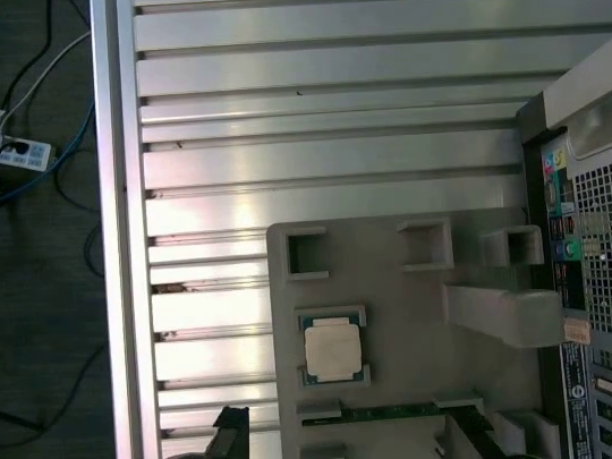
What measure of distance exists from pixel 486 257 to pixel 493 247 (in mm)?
16

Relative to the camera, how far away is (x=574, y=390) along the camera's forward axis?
346mm

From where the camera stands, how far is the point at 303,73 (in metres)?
0.39

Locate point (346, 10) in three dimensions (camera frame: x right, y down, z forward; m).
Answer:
(0.035, -0.189, 0.393)

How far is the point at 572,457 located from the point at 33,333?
4.113 ft

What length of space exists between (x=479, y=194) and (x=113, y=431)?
3.784 ft

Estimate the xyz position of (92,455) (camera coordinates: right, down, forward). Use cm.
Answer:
(-55.7, 58.8, 115.3)

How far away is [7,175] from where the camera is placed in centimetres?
120.3

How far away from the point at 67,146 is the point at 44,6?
0.39 m

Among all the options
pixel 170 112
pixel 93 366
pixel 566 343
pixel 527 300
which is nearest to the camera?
pixel 527 300

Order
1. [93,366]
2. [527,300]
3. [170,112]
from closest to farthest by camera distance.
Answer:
1. [527,300]
2. [170,112]
3. [93,366]

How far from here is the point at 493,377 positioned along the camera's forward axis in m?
0.36

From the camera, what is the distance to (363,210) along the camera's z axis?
37.7cm

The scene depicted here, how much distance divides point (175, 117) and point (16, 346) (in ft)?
3.60

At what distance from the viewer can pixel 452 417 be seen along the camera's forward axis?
0.413 ft

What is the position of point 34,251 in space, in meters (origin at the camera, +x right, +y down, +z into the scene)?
(-0.713, 0.057, 1.192)

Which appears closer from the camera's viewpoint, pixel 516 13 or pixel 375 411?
pixel 375 411

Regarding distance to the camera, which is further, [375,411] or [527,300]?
[375,411]

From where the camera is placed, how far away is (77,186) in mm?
1203

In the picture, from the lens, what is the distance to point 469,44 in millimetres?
388

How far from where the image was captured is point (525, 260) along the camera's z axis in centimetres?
34.5

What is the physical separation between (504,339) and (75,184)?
3.991 ft
